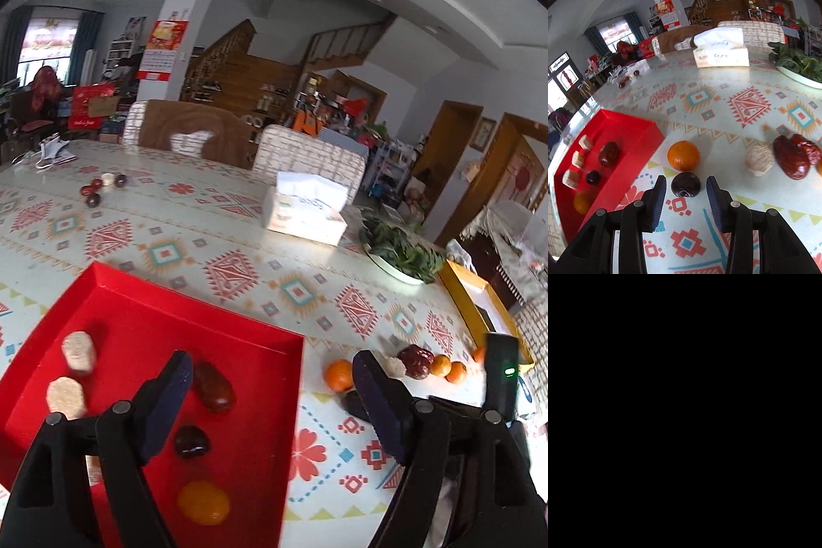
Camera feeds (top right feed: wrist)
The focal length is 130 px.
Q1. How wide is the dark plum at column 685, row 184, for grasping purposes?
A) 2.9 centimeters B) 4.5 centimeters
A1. A

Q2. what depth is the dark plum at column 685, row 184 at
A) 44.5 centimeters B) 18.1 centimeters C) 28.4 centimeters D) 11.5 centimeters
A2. D

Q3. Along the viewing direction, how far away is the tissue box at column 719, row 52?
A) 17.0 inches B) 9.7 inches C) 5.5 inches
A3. B

